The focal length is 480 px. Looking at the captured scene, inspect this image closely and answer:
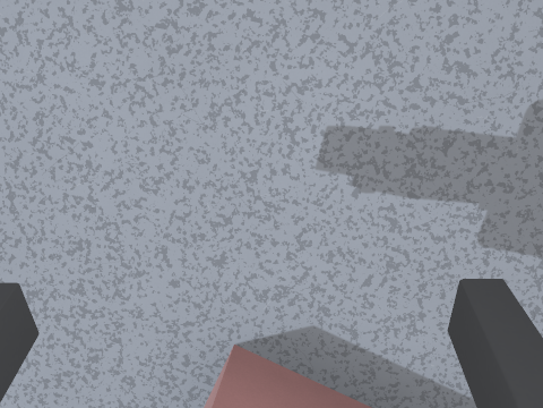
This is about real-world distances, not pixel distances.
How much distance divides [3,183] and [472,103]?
0.630 feet

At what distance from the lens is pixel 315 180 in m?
0.192

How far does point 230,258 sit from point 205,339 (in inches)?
1.52

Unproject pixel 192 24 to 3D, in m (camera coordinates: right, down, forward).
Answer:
(-0.030, -0.069, 0.184)

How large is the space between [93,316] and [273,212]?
9.3cm

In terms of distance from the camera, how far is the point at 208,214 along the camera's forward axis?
0.652 feet

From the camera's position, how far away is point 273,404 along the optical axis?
18.2 centimetres

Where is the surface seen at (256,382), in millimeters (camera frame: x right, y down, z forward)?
(-6, 70, 190)

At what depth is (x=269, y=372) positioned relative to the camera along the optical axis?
0.201 meters

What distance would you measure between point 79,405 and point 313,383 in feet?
0.356

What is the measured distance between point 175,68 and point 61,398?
0.157 meters

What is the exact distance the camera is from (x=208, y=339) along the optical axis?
0.689 ft

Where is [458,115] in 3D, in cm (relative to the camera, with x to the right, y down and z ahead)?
(7.2, -3.4, 18.1)

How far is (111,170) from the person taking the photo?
199mm

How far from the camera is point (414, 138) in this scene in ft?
0.606

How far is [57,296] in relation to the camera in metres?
0.213

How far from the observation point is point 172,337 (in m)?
0.212

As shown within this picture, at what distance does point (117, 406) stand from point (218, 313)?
0.067 metres
